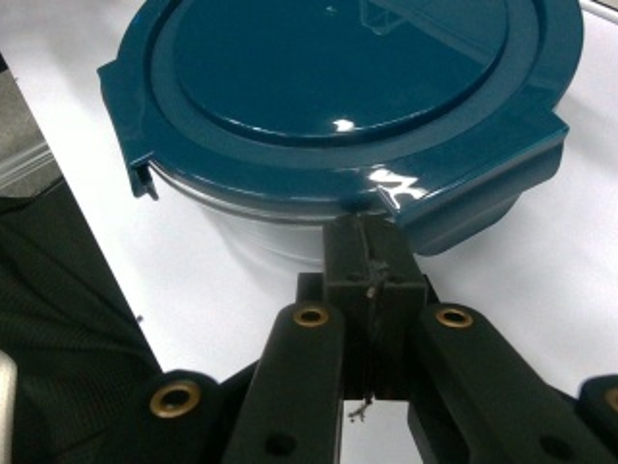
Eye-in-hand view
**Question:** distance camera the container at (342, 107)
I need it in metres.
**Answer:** approximately 0.101 m

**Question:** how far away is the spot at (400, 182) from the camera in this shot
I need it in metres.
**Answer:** approximately 0.091 m

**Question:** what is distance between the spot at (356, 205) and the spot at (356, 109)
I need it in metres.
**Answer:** approximately 0.024 m

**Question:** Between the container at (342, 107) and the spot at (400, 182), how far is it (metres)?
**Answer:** approximately 0.024 m

